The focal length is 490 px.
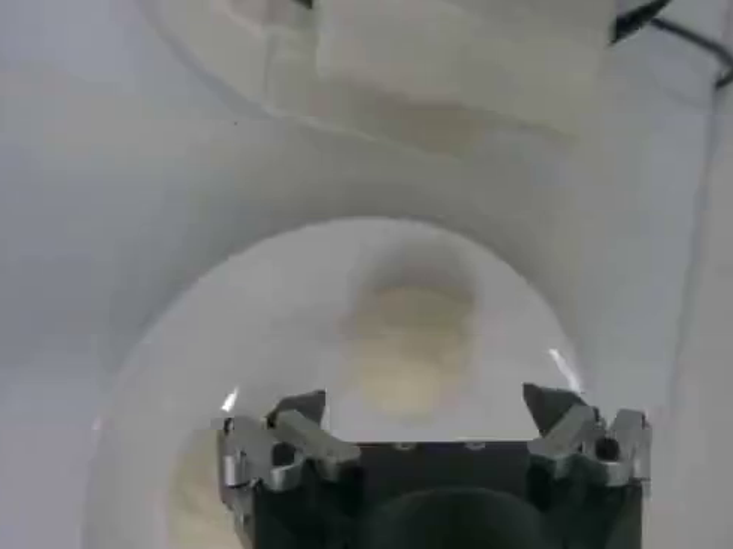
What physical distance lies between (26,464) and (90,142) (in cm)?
17.3

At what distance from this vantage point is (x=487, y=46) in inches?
4.62

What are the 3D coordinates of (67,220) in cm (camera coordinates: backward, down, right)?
(-27.1, -2.9, -15.8)

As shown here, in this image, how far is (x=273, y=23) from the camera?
28.1cm

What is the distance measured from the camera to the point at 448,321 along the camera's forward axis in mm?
313

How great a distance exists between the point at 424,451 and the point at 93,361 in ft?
0.711

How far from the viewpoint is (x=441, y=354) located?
316 millimetres

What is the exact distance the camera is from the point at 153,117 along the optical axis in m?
0.282

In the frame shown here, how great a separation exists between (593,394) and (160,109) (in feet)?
1.150

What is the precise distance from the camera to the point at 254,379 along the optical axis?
11.33 inches

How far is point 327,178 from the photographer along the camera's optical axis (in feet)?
1.005

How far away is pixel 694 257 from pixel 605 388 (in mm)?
140

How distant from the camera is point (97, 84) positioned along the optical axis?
275 mm

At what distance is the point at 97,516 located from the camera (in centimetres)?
25.7

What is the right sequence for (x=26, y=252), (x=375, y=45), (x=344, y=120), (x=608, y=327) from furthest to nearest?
(x=608, y=327)
(x=344, y=120)
(x=26, y=252)
(x=375, y=45)

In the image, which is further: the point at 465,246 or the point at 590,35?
the point at 465,246

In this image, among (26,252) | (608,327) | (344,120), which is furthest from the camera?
(608,327)

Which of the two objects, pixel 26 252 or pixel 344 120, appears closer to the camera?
pixel 26 252

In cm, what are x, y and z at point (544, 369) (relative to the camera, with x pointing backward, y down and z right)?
(-32.7, 6.5, 12.3)

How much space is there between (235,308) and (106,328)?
0.070 m

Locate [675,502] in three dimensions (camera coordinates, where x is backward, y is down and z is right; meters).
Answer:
(-0.367, 0.183, 0.249)

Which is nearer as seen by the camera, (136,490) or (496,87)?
(496,87)

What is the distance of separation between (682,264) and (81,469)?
0.445 meters
